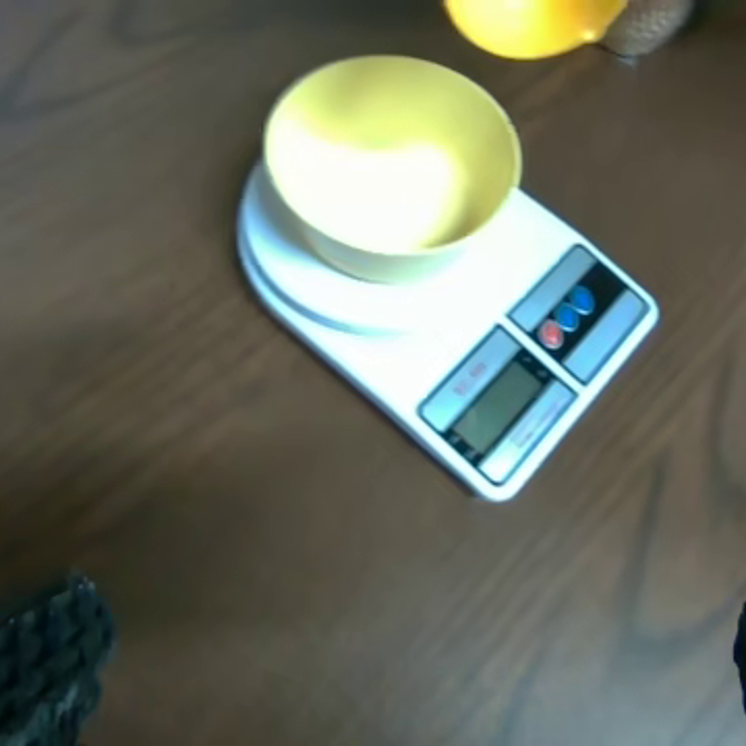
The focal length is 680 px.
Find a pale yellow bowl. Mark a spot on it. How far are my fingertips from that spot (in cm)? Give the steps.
Where the fingertips would meet: at (425, 611), depth ≈ 9.5 cm
Pale yellow bowl: at (392, 141), depth ≈ 36.5 cm
Forward = object depth - fingertip depth = 36.5 - 9.5 = 27.0 cm
Right of the fingertips ≈ -2.1 cm
Down from the fingertips ≈ -16.0 cm
Distance = √(forward² + right² + down²) = √(27.0² + (-2.1)² + (-16.0)²) = 31.5 cm
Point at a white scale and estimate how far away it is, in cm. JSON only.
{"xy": [483, 349], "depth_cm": 34.7}
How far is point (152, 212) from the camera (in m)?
0.385
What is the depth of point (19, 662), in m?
0.079
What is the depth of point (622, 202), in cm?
42.8
